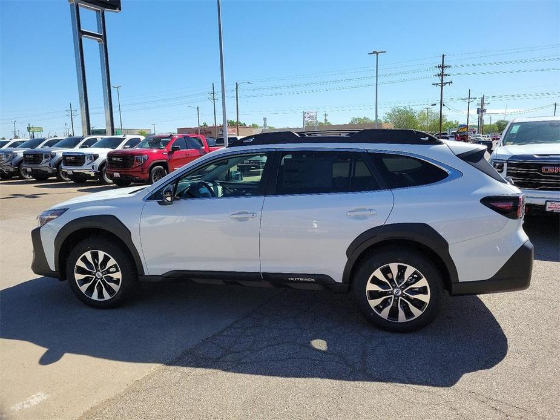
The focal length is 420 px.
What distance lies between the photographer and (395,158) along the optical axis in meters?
3.83

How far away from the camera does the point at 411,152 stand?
12.5ft

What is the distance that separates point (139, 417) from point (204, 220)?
1795 mm

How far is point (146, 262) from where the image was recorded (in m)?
4.24

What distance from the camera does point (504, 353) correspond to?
341 centimetres

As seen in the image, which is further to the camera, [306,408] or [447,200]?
[447,200]

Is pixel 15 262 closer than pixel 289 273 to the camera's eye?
No

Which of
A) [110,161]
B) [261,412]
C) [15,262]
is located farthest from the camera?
[110,161]

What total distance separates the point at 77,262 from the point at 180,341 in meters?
1.52

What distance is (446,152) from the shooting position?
379cm

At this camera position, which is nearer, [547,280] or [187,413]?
[187,413]

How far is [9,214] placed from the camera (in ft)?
34.3

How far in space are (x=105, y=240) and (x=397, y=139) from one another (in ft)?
10.0

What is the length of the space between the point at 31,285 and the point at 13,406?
2.80 m

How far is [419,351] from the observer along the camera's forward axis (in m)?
3.46

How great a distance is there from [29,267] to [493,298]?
606 cm

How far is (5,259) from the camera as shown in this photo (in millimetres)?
6488

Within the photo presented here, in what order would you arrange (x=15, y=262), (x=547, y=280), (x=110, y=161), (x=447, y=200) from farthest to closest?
1. (x=110, y=161)
2. (x=15, y=262)
3. (x=547, y=280)
4. (x=447, y=200)

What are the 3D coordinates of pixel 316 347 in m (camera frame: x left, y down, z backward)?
(-0.31, 1.15, -3.57)

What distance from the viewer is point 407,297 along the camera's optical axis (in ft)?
12.2

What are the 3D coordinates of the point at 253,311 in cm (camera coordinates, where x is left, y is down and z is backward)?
(27, 104, -433)

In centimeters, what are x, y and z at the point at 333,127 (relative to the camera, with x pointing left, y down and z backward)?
(-936, -1435, -7375)

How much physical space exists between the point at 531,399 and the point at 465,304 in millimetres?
1655
